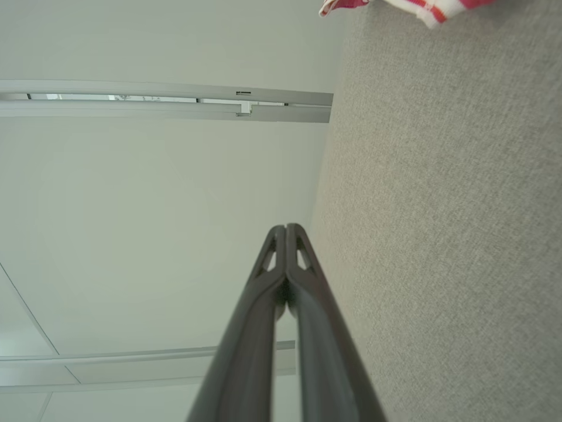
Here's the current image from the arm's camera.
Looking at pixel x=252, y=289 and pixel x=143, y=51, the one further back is pixel x=143, y=51.
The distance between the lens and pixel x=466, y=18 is 16.1 centimeters.
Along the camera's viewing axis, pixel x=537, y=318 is 12.8 centimeters out.
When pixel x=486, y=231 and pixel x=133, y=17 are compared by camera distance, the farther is pixel x=133, y=17.
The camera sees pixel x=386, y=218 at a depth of 24.3 centimeters.
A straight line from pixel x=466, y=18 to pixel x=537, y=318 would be 16.2 centimeters long.
